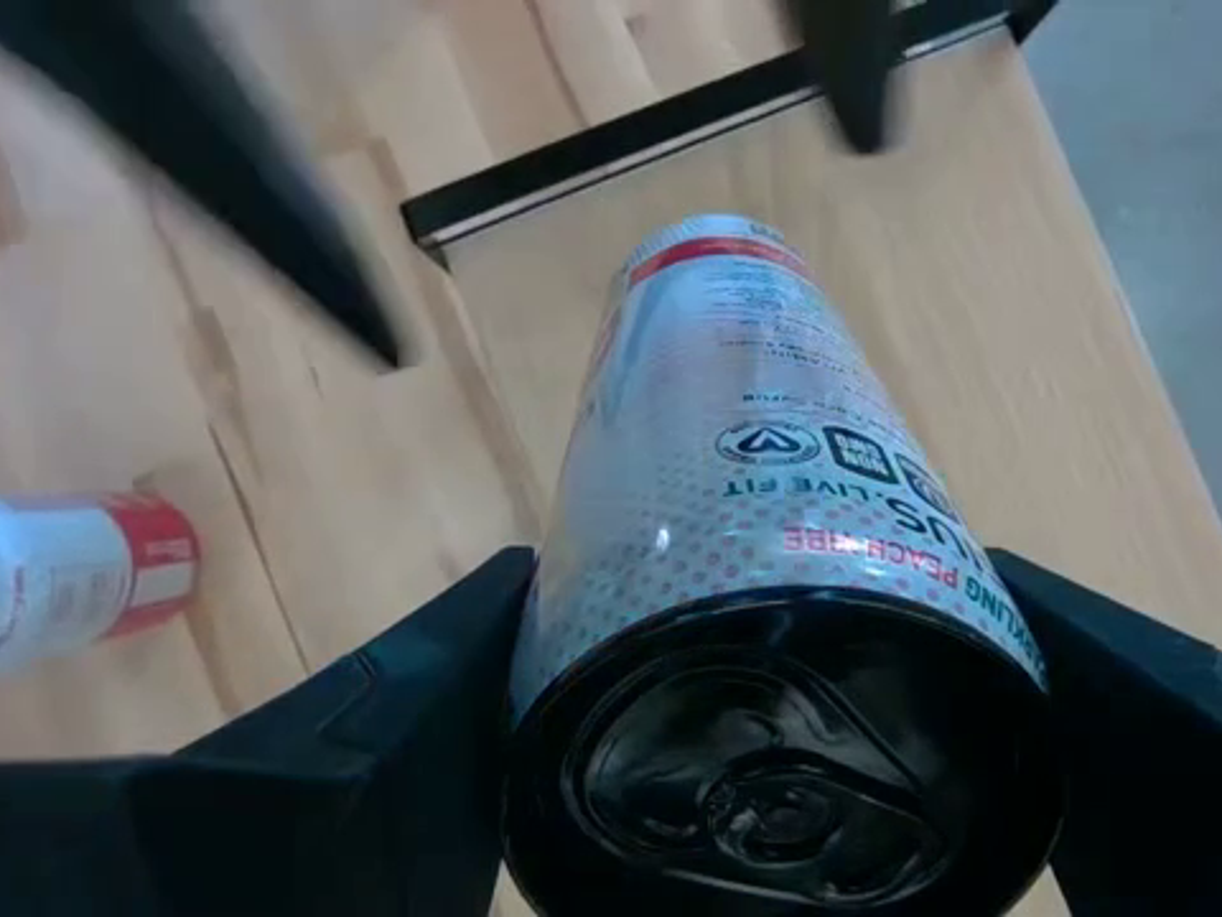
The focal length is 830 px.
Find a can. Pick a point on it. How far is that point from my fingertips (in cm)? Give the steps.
Where the fingertips would meet: at (779, 598), depth: about 10.9 cm
Can: at (785, 755), depth: about 8.0 cm
Forward = object depth - fingertip depth = 8.0 - 10.9 = -2.9 cm
Right of the fingertips: about -0.2 cm
Down from the fingertips: about 1.0 cm
Total distance = sqrt(forward^2 + right^2 + down^2) = sqrt((-2.9)^2 + (-0.2)^2 + 1.0^2) = 3.1 cm
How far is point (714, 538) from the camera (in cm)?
7.9
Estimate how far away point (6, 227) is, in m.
0.402
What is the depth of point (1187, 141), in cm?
128.4
